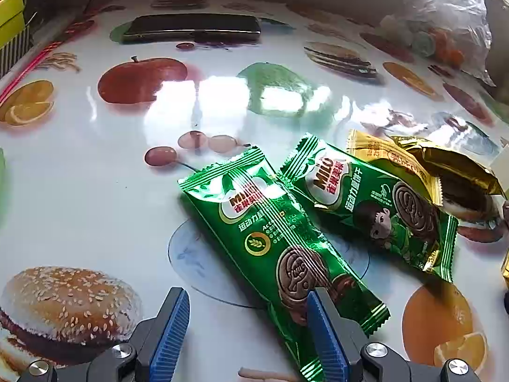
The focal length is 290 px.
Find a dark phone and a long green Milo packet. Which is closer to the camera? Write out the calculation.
Dark phone: at (193, 27), depth ≈ 27.8 cm
Long green Milo packet: at (275, 244), depth ≈ 13.7 cm
Comparison: 13.7 < 27.8
Answer: long green Milo packet
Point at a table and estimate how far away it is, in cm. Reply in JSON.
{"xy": [82, 197], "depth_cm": 15.5}
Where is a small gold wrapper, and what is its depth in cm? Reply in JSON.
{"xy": [376, 150], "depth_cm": 18.1}
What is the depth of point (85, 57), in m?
0.24
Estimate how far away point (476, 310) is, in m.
0.14
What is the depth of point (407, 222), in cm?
15.4
